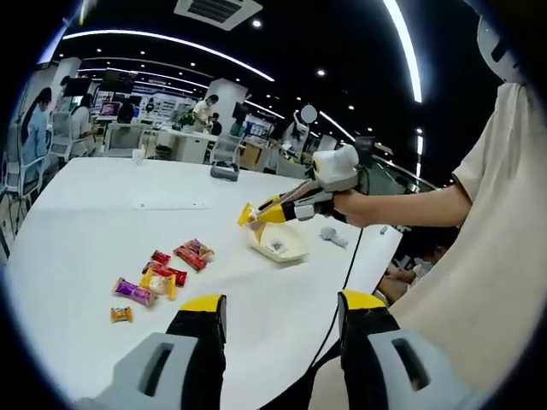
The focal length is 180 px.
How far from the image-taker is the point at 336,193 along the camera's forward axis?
301 mm

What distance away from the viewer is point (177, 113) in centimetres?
455.7

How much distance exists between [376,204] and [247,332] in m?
0.32

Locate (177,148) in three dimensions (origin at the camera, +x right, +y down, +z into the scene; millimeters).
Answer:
(-1805, -1098, 2700)

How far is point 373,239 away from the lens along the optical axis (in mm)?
978

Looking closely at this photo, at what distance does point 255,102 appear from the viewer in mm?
5144

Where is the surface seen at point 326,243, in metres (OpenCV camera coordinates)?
(0.191, 0.136, 0.707)

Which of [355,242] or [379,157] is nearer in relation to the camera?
[355,242]

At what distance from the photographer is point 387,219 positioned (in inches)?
11.40

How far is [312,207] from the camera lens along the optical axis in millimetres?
293

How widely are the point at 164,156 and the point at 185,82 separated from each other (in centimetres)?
358.5

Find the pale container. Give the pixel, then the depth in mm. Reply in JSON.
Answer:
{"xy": [279, 243], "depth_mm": 580}

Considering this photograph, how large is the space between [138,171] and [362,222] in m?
0.92

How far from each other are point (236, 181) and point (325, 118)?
205.15 inches

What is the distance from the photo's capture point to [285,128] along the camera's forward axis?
1.69m

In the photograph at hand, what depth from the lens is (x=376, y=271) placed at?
2.067ft

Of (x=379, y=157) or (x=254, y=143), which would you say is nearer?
(x=254, y=143)

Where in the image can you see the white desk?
[103, 213]

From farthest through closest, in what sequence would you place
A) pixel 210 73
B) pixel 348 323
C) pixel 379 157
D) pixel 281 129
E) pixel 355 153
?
1. pixel 379 157
2. pixel 210 73
3. pixel 281 129
4. pixel 355 153
5. pixel 348 323
